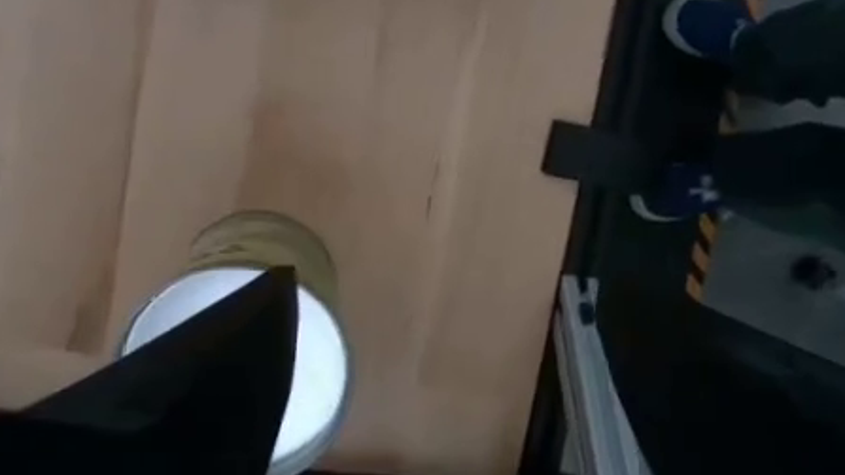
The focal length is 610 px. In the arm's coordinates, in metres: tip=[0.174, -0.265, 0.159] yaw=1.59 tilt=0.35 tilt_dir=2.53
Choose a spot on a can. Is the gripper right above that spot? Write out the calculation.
Can: pixel (231, 263)
Spot straight below the gripper: (346, 211)
Gap right in the picture: about -0.044 m
Gap up in the picture: about -0.005 m
Picture right, in the arm's axes = (cos(yaw), sin(yaw)) = (cos(1.59), sin(1.59)) = (-0.019, 1.000)
Picture up, in the arm's axes = (-sin(yaw), cos(yaw)) = (-1.000, -0.019)
Move = gap right * picture right + gap up * picture up = -0.044 * (-0.019, 1.000) + (-0.005) * (-1.000, -0.019) = (0.006, -0.044) m
Goal = tip + move = (0.174, -0.265) + (0.006, -0.044) = (0.180, -0.309) m
Distance to move = sqrt(0.006^2 + (-0.044)^2) = 0.044 m
Lined up (within 0.02 m)? 0.044 >= 0.02, so no
